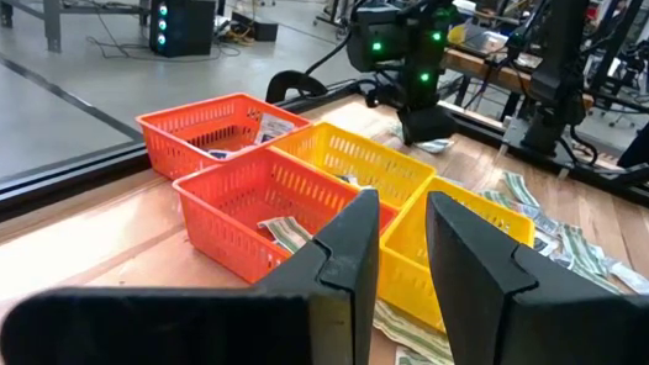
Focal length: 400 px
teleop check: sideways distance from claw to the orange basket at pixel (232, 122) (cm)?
Left 18.2 centimetres.
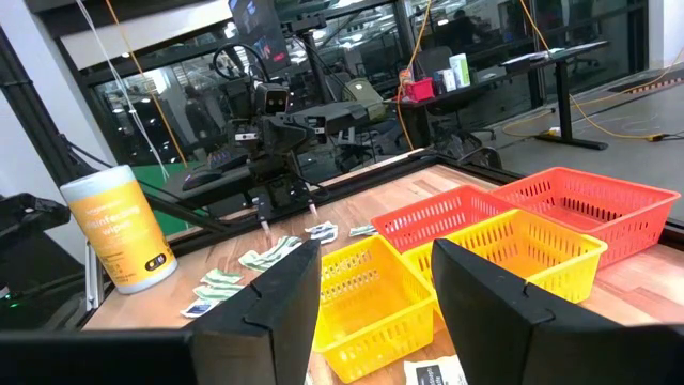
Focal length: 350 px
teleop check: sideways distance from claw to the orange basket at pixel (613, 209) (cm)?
Right 29.0 centimetres.
